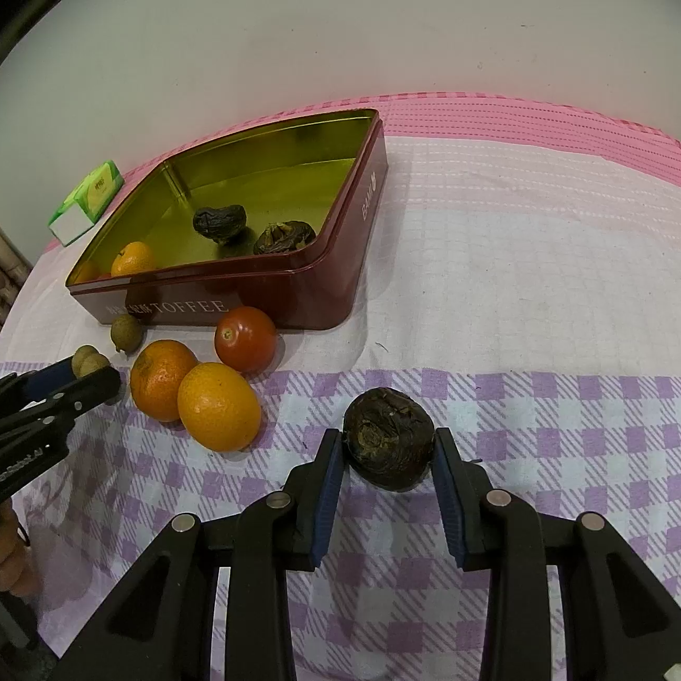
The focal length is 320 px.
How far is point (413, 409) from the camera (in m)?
0.113
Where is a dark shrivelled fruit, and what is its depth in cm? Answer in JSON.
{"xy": [388, 444], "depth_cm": 10.6}
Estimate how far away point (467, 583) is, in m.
0.098
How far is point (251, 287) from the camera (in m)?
0.134
